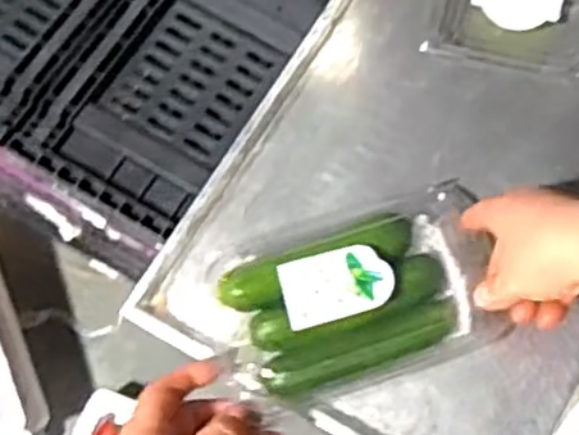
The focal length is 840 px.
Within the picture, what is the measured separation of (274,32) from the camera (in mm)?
726

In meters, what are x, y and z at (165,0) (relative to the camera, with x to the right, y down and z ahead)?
(-0.102, -0.182, 0.730)

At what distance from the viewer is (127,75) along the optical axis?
71.4 cm

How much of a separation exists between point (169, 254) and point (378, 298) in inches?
6.10

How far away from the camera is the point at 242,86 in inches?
28.11

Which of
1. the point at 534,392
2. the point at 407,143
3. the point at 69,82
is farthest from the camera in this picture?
the point at 69,82

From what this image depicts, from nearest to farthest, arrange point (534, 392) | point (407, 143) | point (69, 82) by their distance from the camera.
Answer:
point (534, 392), point (407, 143), point (69, 82)

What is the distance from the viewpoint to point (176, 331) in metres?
0.591

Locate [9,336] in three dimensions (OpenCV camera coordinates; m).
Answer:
(-0.389, 0.167, 1.274)

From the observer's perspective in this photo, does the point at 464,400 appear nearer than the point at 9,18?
Yes

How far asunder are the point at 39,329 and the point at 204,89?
2.549 ft

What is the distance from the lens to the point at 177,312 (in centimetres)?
58.8

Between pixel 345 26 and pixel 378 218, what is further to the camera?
pixel 345 26

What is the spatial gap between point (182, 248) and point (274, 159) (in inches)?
3.47

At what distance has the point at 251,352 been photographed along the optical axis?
55.5 cm

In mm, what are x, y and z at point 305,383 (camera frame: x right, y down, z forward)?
(11, 103, 535)

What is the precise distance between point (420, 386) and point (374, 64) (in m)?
0.234

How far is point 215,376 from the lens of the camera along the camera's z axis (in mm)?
532

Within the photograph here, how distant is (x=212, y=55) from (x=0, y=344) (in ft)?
2.311

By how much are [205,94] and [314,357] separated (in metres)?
0.273

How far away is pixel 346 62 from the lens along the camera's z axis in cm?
62.1

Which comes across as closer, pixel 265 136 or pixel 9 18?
pixel 265 136

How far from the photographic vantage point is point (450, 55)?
60.9 centimetres
